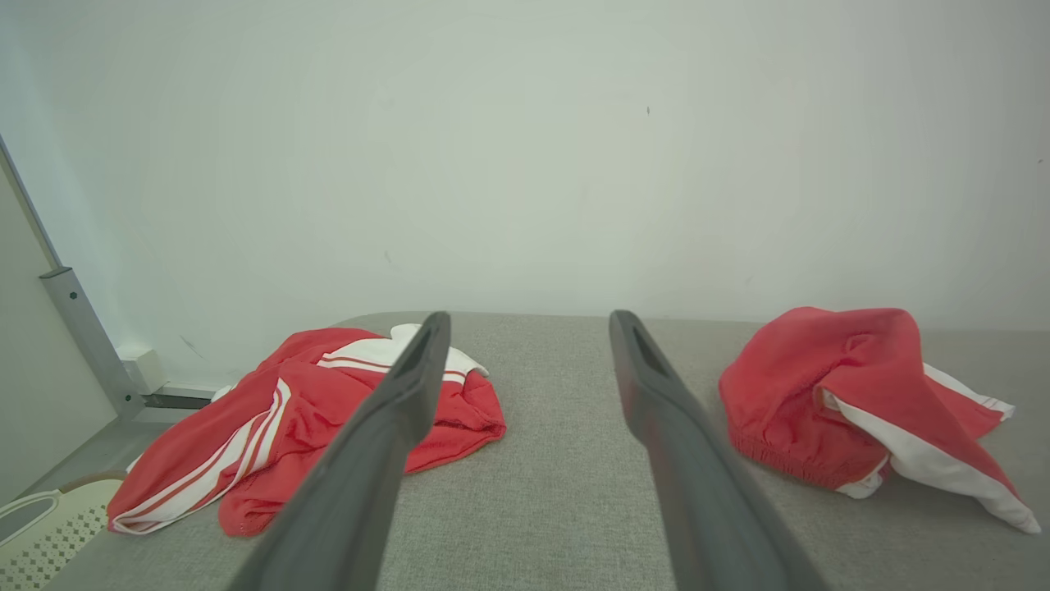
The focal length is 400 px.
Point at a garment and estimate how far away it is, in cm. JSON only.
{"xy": [854, 395], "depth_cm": 21.8}
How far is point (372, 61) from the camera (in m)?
0.541
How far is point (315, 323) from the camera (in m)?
0.722
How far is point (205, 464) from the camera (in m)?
0.294
